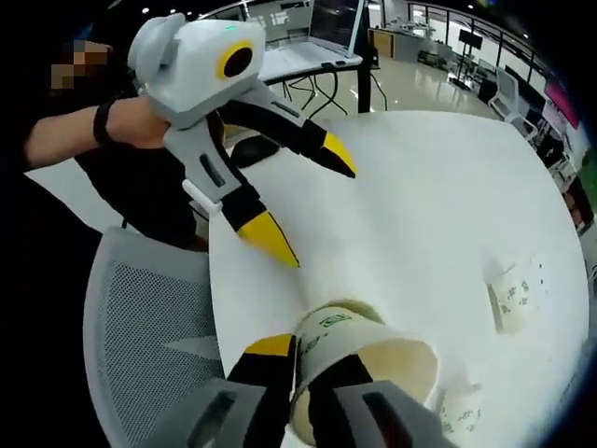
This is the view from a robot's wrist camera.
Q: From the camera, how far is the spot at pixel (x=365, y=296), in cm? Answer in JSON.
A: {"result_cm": 22.2}
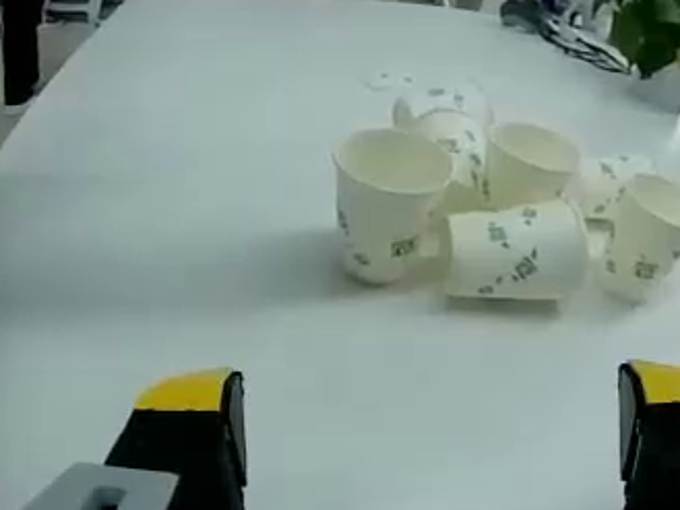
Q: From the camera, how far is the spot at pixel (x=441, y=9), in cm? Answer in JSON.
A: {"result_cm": 105.9}
